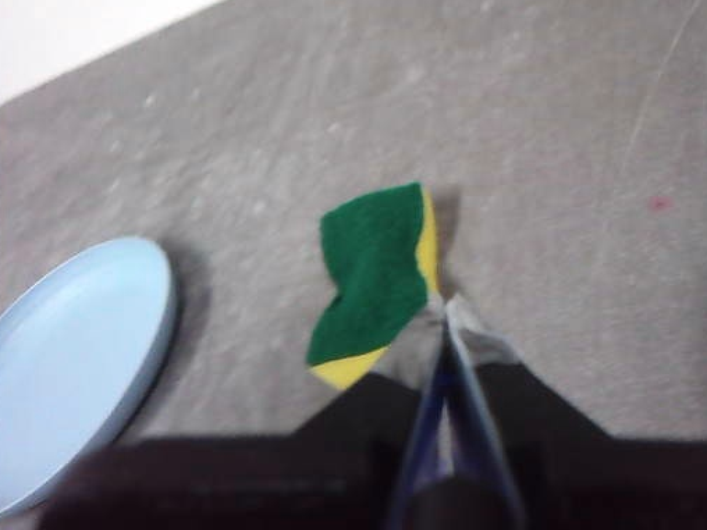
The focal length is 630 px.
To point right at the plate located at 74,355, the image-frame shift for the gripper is down.
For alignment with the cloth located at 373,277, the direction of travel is left.
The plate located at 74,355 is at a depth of 436 mm.
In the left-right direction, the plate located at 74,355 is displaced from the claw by 257 mm to the left.
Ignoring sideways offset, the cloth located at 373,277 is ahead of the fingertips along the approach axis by 165 mm.
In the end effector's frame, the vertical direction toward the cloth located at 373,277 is down.
